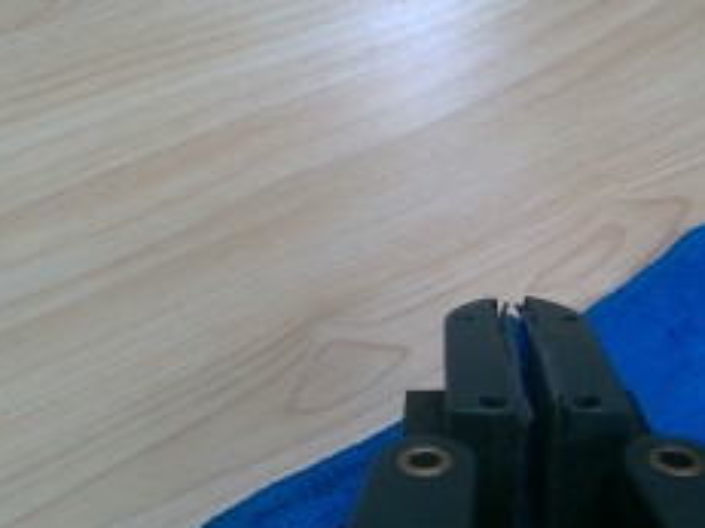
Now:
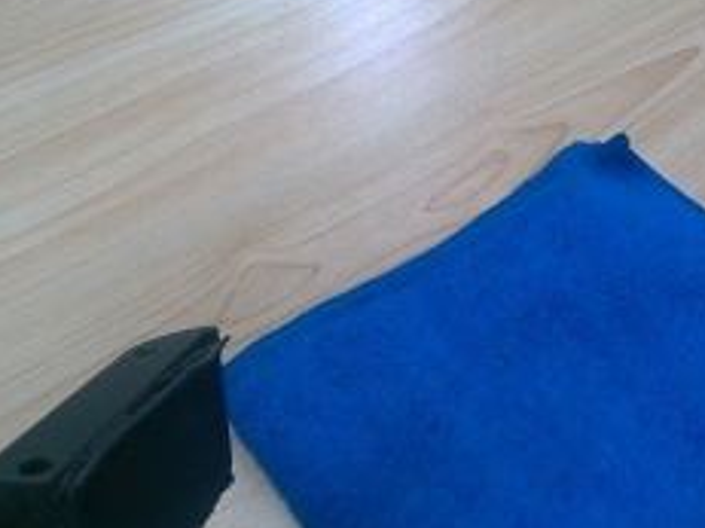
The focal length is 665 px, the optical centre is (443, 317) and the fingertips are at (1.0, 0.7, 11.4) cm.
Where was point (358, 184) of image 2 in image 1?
[454, 252]
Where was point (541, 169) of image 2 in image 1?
[664, 252]
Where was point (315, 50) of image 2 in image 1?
[407, 92]
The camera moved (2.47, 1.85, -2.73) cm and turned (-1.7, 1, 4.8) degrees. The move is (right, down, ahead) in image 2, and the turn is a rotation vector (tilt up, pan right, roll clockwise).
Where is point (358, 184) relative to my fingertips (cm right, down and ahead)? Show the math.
In image 1: (454, 252)
Lens distortion: small
Corrected for the turn = (454, 252) rotated by (1.7, -1, -4.8) degrees = (436, 232)
Shift in x = 436 − 358 = 78 px
Pixels from centre = 436 − 443 = -7 px
Depth = (focal length × move right − pixels from centre × move ahead) / shift = (665 × 2.47 − (-7) × (-2.73)) / 78 = (1642.55 − 19.11) / 78 = 1623.44 / 78 = 20.8 cm
Right of the camera = (x − centre x) × depth / focal length = (358 − 443) × 20.8 / 665 = -2.7 cm
Down from the camera = (y − centre y) × depth / focal length = (184 − 317) × 20.8 / 665 = -4.2 cm
From the fingertips = (right, down, depth) − fingertips = (-2.7, -4.2, 20.8) − (1.0, 0.7, 11.4) = (-3.7, -4.9, 9.4) cm
Between the fingers? no
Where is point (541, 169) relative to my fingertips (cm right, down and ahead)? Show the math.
In image 1: (664, 252)
Lens distortion: small
Corrected for the turn = (664, 252) rotated by (1.7, -1, -4.8) degrees = (645, 215)
Shift in x = 645 − 541 = 104 px
Pixels from centre = 645 − 443 = 202 px
Depth = (focal length × move right − pixels from centre × move ahead) / shift = (665 × 2.47 − 202 × (-2.73)) / 104 = (1642.55 − (-551.46)) / 104 = 2194.01 / 104 = 21.1 cm
Right of the camera = (x − centre x) × depth / focal length = (541 − 443) × 21.1 / 665 = 3.1 cm
Down from the camera = (y − centre y) × depth / focal length = (169 − 317) × 21.1 / 665 = -4.7 cm
From the fingertips = (right, down, depth) − fingertips = (3.1, -4.7, 21.1) − (1.0, 0.7, 11.4) = (2.1, -5.4, 9.7) cm
Between the fingers? no
